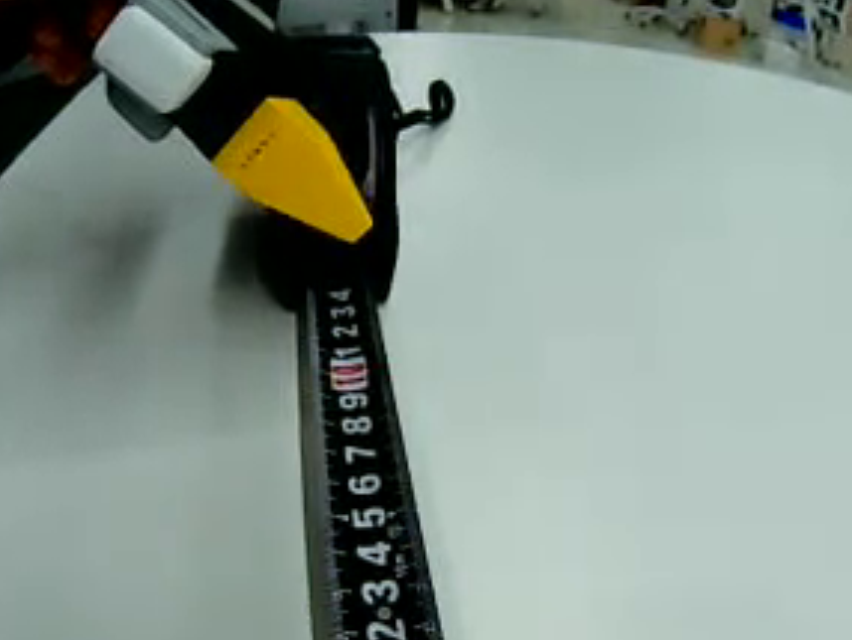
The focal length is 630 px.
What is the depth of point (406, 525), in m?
0.142
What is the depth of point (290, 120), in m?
0.172
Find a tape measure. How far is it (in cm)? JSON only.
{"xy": [373, 599], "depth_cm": 12.4}
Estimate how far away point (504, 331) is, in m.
0.216
